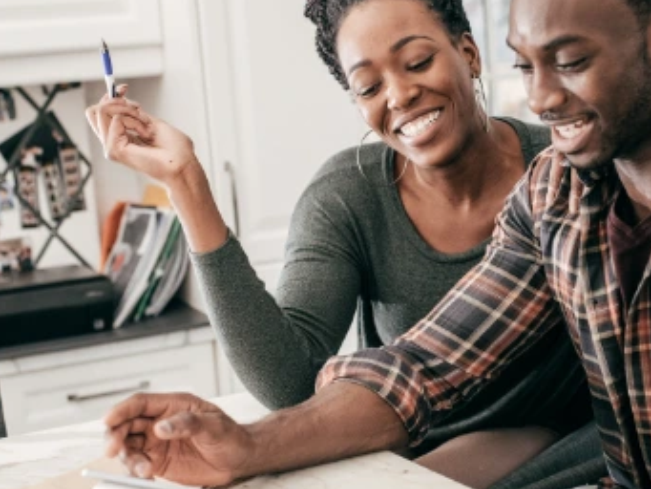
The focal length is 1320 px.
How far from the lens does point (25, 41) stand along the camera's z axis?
2735 mm

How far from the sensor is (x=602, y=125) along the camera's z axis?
1255 millimetres

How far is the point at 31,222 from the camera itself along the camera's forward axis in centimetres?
311

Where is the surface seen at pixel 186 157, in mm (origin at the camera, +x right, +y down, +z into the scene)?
(-174, -109, 1672)

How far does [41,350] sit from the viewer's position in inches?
105

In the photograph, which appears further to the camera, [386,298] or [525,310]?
[386,298]

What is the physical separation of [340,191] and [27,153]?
143cm

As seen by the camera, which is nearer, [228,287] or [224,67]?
[228,287]

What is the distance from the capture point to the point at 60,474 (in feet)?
4.40

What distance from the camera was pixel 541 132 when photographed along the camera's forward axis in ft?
6.22

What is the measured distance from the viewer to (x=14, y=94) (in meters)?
3.07

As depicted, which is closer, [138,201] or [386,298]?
[386,298]

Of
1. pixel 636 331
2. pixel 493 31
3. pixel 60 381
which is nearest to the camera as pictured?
pixel 636 331

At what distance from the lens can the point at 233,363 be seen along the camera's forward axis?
1694mm

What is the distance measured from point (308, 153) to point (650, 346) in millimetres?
1640

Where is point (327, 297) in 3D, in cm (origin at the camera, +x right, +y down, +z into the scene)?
(0, 7, 179)

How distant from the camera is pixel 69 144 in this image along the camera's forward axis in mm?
3137

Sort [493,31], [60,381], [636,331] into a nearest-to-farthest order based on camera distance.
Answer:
[636,331]
[60,381]
[493,31]

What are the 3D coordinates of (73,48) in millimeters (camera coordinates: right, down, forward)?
(-521, -406, 2782)

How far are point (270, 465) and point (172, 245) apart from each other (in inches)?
64.9

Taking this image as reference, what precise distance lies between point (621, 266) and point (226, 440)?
445 mm

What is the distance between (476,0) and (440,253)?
177 centimetres

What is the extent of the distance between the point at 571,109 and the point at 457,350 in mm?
318
